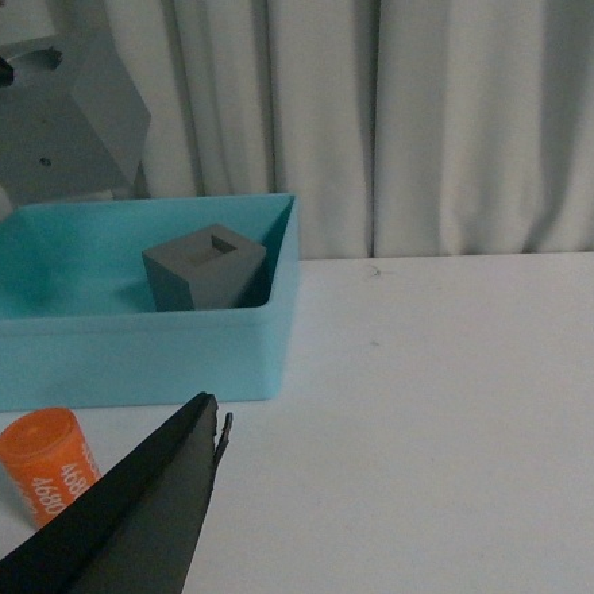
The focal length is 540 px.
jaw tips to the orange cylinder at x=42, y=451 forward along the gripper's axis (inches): 6.0
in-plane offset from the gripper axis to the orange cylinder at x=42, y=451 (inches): 8.2 to the left, then 7.3 down
